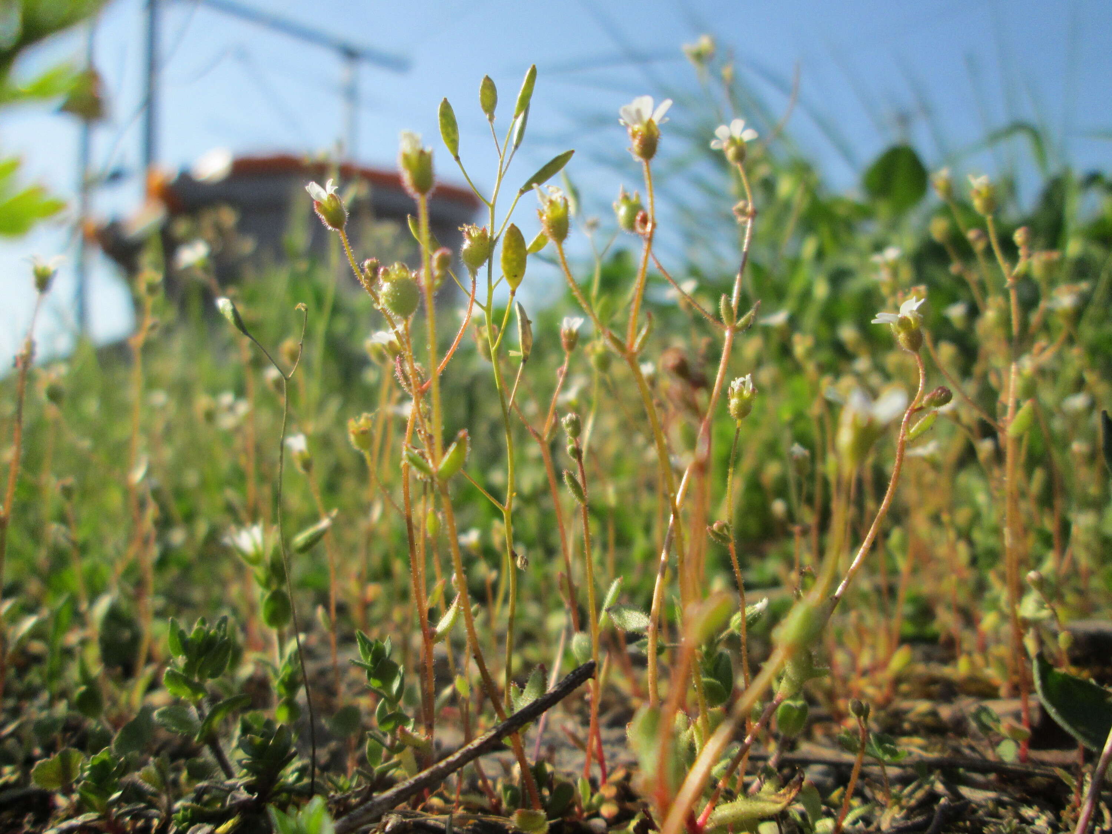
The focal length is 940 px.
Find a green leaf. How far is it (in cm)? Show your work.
Pixel: (896, 178)
Endpoints: (891, 209), (903, 145)
Size in pixels = √((903 − 891)² + (209 − 145)²) = 65 px
Real size ≈ 1.8 cm
Depth = focal length × real size ÷ size in pixels = 940 × 1.8 ÷ 65 = 26.0 cm
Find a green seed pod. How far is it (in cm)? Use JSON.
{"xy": [513, 256], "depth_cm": 10.6}
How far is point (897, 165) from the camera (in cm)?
25.9
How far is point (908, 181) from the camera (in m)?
0.26
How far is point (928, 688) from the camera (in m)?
0.14
